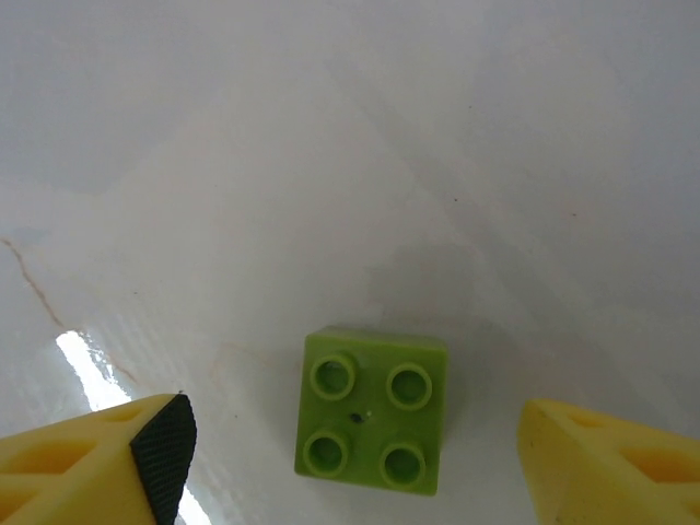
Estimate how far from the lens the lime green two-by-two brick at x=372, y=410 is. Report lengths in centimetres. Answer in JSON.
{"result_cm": 9.4}

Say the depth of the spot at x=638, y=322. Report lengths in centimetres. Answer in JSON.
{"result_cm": 10.3}

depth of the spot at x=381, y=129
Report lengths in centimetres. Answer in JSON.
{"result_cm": 11.5}

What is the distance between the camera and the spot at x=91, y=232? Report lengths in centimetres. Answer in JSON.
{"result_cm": 12.7}

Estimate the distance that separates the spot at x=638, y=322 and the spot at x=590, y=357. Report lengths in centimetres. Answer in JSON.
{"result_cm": 1.4}

